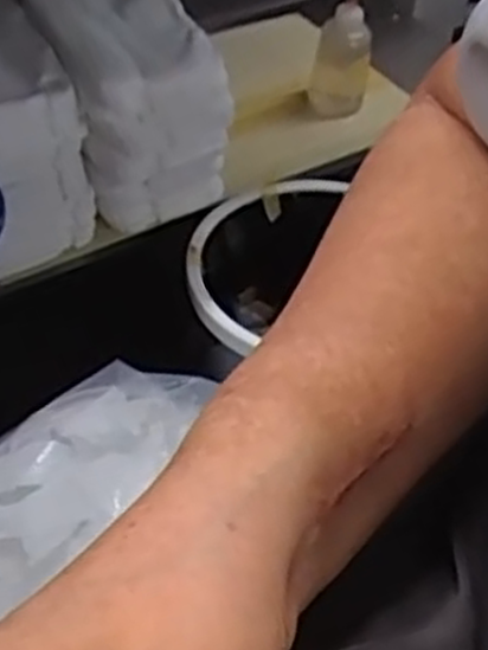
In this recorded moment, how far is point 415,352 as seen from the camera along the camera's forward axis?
0.276 m

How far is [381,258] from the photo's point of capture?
296 millimetres

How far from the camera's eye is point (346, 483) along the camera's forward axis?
9.79 inches

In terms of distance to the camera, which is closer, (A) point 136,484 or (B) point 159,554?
(B) point 159,554

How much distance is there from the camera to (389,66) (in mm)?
1344

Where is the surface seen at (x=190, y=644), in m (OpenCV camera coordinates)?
(-0.011, 0.064, 0.187)

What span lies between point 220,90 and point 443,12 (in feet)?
1.832

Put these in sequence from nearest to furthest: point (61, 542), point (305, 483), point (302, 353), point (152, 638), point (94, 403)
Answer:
point (152, 638), point (305, 483), point (302, 353), point (61, 542), point (94, 403)

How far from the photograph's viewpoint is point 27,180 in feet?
2.853

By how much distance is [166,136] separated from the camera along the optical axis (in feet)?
2.964

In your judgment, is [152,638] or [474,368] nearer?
[152,638]

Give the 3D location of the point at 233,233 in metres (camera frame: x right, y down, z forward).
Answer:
(-0.011, -0.097, 1.020)

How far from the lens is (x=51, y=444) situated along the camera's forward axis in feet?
2.563

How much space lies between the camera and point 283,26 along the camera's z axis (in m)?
1.355

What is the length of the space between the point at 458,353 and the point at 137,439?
21.23 inches

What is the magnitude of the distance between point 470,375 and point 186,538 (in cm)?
12.6

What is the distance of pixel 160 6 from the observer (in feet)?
3.088

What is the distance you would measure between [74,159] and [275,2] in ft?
2.256

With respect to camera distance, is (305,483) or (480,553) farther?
(480,553)

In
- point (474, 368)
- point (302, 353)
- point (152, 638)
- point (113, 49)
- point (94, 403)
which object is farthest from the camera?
point (113, 49)

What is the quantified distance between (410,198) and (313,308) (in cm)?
6.0

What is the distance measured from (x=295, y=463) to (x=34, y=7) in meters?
0.832

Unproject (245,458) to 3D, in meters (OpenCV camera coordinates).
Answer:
(0.000, 0.033, 0.228)
